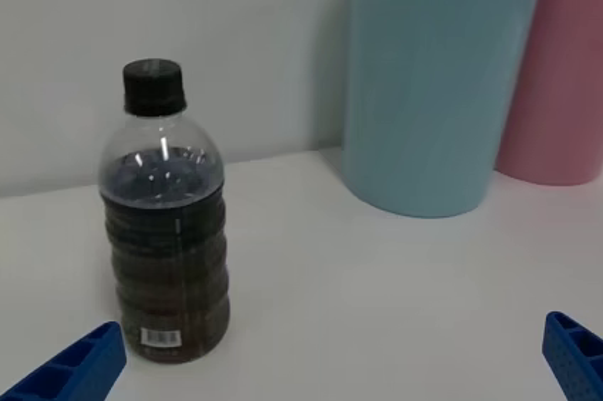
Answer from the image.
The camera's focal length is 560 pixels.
Input: Should a rope on the pink bin at (x=590, y=26) be pulled rightwards to centre it in the frame?
Output: No
Input: Suppose the bottle at (x=162, y=191) gets nudged to the right in the picture; would it end up more centred?
Output: Yes
